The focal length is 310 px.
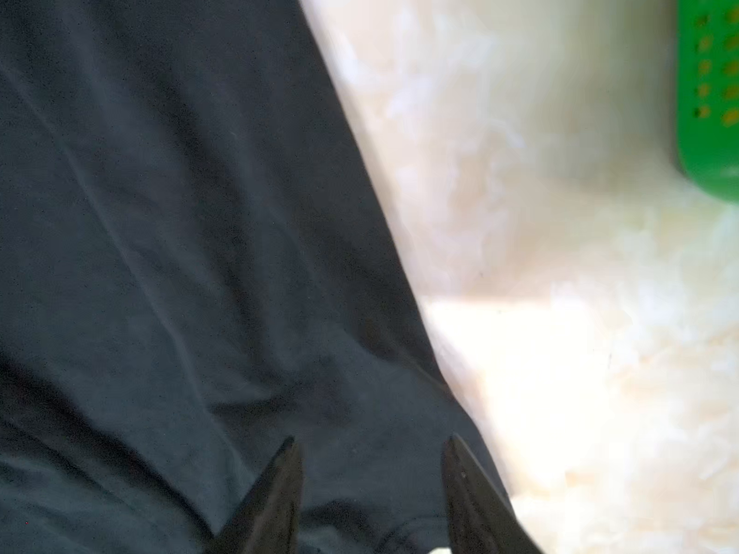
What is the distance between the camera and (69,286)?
136 mm

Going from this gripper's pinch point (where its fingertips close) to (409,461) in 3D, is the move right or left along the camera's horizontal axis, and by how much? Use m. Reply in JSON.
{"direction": "right", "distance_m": 0.022}

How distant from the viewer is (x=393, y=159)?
0.442 feet

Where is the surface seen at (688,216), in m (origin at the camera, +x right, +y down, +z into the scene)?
(0.151, -0.027, 0.147)

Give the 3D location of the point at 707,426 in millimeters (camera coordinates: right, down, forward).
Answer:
(189, 78, 173)

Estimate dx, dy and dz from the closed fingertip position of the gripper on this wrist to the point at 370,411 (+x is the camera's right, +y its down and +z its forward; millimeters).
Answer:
(1, 12, 59)

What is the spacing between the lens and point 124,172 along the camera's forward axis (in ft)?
0.411

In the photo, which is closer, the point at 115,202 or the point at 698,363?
the point at 115,202

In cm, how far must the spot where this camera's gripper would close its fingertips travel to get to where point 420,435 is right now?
7.5

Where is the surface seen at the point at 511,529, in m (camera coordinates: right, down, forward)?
(0.028, 0.047, 0.061)

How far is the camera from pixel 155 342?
142 mm

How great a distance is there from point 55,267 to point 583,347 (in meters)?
0.249

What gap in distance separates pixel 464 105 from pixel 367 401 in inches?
5.25

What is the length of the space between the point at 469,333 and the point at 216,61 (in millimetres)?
155

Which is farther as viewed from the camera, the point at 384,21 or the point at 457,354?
the point at 457,354

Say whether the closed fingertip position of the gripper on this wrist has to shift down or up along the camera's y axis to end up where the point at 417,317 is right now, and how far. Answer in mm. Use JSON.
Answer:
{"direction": "up", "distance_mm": 32}

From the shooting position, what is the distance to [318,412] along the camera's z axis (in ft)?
0.495

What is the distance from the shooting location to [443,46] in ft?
0.416

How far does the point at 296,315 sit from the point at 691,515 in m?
0.259

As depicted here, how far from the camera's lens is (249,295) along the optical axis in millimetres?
137

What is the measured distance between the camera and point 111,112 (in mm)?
122

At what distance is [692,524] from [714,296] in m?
0.136

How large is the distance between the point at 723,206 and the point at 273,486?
218mm

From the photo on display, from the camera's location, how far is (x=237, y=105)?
0.124m
